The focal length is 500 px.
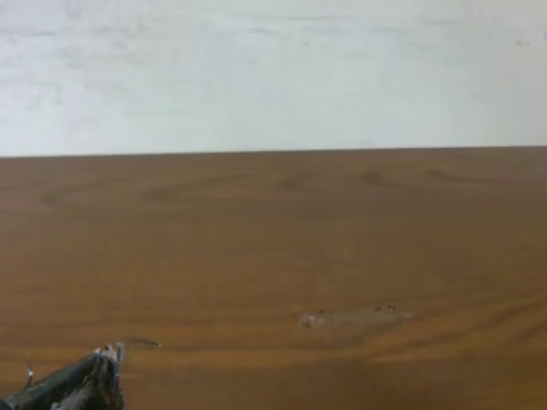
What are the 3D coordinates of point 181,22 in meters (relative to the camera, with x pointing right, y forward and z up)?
(-0.096, 0.570, 0.197)

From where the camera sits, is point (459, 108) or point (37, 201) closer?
point (37, 201)

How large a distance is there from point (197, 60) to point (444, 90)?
29.2cm

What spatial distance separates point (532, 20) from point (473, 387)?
0.455m

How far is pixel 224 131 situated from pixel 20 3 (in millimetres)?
240

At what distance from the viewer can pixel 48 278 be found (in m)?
0.430

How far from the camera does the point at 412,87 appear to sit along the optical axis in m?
0.593

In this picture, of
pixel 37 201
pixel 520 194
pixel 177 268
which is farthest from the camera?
pixel 37 201

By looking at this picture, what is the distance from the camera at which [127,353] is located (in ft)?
1.140

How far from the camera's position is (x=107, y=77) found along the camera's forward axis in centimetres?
60.2

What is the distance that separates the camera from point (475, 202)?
0.498m

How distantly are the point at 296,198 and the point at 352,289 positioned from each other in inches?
6.25

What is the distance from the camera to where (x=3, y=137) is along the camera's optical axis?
644 millimetres

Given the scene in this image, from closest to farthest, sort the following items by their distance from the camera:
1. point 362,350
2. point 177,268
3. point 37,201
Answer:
point 362,350, point 177,268, point 37,201

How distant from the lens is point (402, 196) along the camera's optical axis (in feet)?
1.692

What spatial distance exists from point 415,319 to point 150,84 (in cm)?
41.3

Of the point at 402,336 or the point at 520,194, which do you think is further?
the point at 520,194

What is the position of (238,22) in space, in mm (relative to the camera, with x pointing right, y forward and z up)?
(-36, 567, 200)

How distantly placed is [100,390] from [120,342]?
28.9 centimetres

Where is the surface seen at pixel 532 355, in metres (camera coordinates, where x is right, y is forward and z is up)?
(0.174, 0.310, -0.101)

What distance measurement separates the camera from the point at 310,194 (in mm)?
530

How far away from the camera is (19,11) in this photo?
1.884 ft
